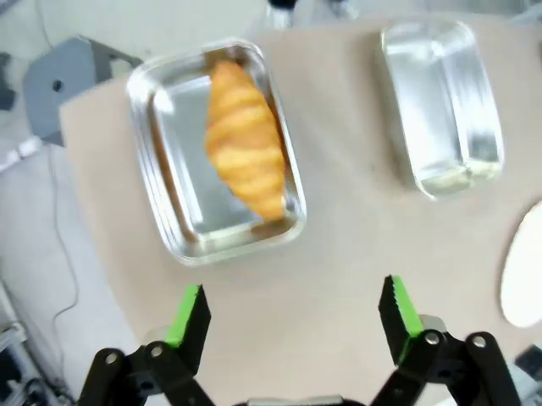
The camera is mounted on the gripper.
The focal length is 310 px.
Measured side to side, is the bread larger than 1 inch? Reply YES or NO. YES.
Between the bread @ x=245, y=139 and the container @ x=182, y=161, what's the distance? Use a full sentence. The distance of the bread from the container is about 3.7 inches.
